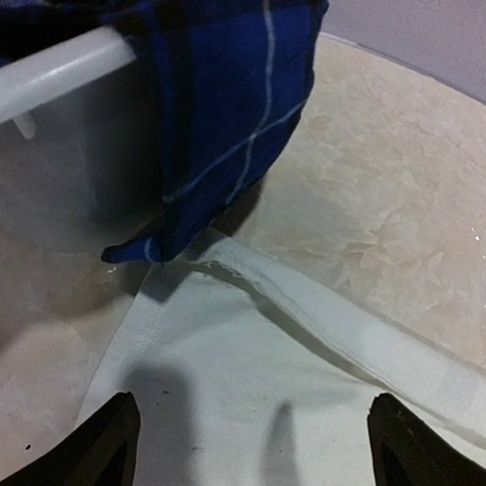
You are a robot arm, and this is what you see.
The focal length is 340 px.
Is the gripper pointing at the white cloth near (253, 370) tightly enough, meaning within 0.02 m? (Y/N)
N
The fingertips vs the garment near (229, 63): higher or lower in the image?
lower
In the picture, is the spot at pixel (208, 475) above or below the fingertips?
below
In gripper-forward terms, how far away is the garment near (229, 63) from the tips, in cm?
about 2.5 cm
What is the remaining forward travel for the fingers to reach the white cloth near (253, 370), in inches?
about 2.7 in
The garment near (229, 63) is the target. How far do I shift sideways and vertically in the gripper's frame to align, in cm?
0.6 cm left / 9.3 cm up
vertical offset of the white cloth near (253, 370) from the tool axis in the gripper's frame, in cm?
5.2 cm down
